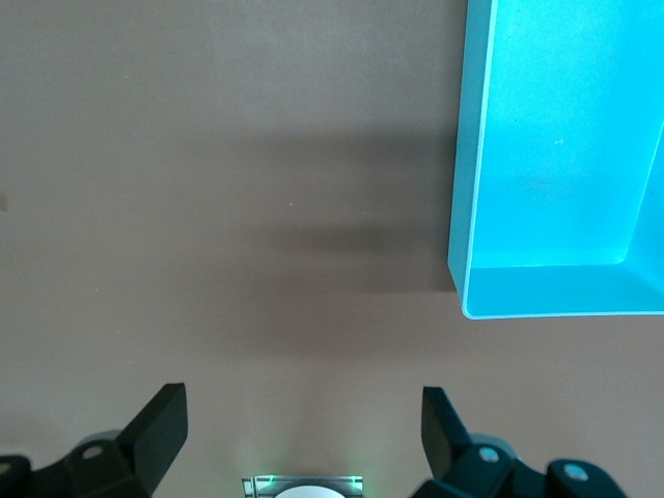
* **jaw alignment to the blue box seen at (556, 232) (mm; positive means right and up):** [+281, +44]
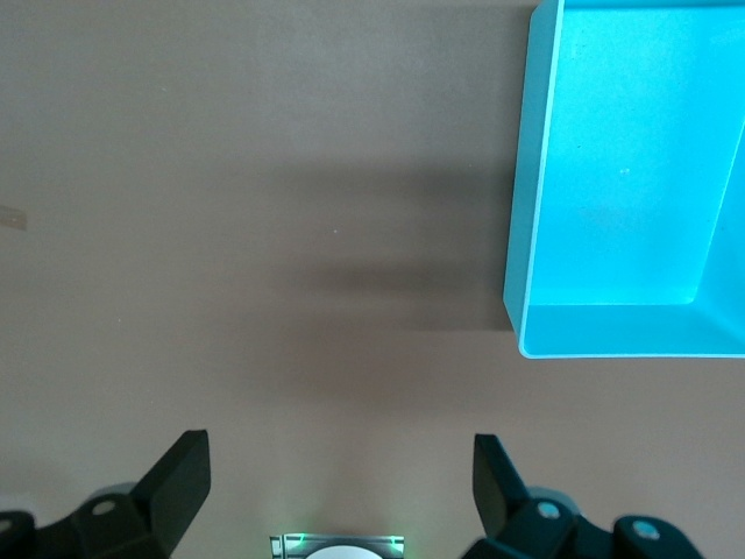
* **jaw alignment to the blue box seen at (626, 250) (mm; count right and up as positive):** [+290, +55]
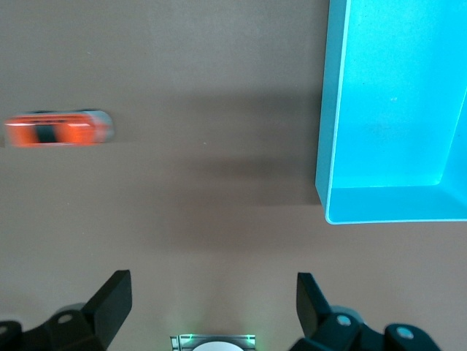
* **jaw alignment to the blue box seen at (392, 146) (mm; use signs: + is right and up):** [+276, +74]
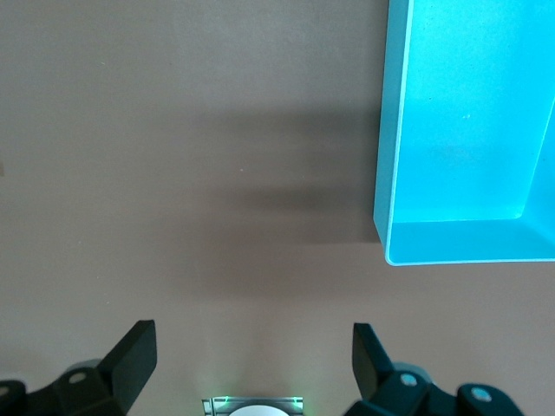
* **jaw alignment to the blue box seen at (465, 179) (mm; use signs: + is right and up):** [+276, +65]
